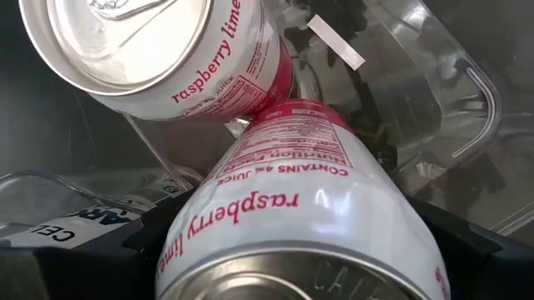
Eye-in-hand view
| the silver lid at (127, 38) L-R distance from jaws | 5.0 centimetres left. |
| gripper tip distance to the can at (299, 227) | 5.9 centimetres. |
